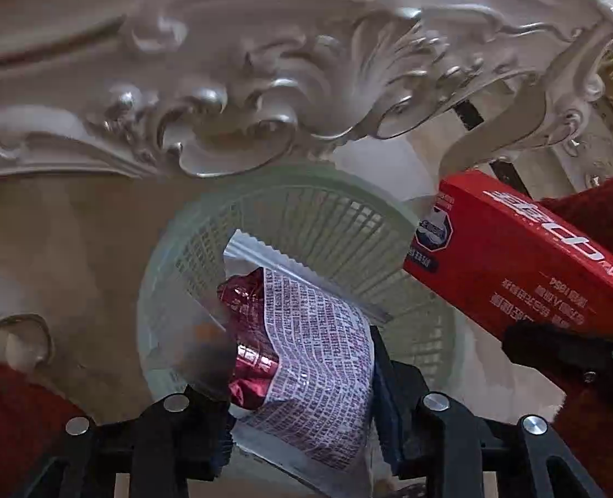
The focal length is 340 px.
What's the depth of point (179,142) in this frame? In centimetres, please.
roughly 15.8 cm

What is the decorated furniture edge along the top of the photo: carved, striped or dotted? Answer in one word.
Carved

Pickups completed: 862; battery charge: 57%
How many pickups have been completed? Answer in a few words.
862 pickups

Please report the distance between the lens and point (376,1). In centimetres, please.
roughly 11.0 cm

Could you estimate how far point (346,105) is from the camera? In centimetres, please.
roughly 17.4 cm

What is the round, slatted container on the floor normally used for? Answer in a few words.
Holding trash

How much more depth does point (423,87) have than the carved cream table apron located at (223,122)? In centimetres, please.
roughly 3.9 cm

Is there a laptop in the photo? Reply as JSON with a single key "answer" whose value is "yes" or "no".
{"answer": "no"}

